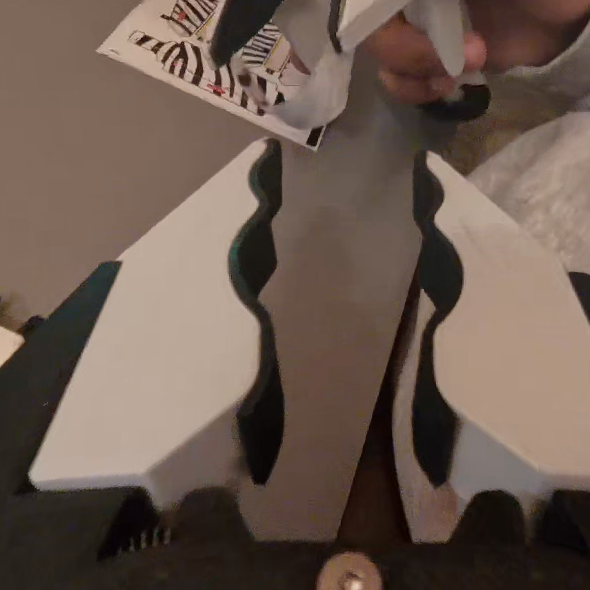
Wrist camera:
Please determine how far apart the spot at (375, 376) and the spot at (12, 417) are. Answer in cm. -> roughly 14.7 centimetres
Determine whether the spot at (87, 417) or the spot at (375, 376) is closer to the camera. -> the spot at (87, 417)
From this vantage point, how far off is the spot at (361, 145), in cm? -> roughly 26.6 centimetres
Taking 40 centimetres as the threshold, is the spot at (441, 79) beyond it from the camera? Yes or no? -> no
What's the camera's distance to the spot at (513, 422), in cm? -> roughly 7.0 centimetres
